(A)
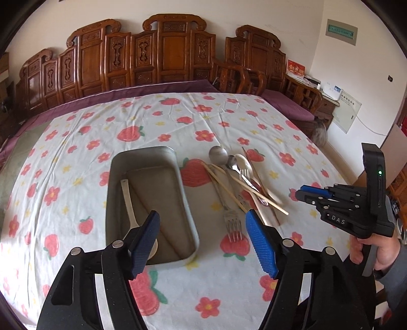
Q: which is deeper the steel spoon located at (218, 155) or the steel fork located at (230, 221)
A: The steel spoon.
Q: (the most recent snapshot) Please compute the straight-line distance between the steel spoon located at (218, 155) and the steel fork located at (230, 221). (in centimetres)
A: 15.8 cm.
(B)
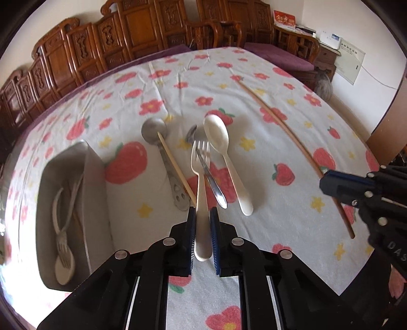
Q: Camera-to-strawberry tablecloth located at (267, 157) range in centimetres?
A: 21.3 cm.
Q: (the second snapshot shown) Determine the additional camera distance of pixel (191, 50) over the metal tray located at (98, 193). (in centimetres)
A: 62.6 cm.
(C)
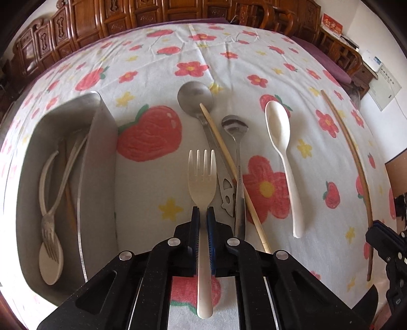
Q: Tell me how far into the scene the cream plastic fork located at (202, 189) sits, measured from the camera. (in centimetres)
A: 14.1 cm.
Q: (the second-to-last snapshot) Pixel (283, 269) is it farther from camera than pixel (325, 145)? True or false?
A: False.
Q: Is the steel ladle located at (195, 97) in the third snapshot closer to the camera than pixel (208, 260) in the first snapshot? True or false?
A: True.
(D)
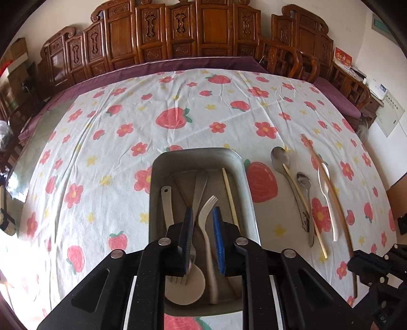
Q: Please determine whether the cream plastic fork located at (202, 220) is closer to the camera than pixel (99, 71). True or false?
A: True.
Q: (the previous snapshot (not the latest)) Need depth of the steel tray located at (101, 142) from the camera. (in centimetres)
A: 12.0 cm.
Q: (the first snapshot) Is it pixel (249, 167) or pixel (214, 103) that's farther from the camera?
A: Pixel (214, 103).
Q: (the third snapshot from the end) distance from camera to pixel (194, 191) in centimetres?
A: 19.3 cm.
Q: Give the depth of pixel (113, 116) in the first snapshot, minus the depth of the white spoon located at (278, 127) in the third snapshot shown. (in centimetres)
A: 29.3 cm.
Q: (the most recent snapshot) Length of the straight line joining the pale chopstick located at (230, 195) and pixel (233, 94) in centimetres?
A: 30.7 cm.
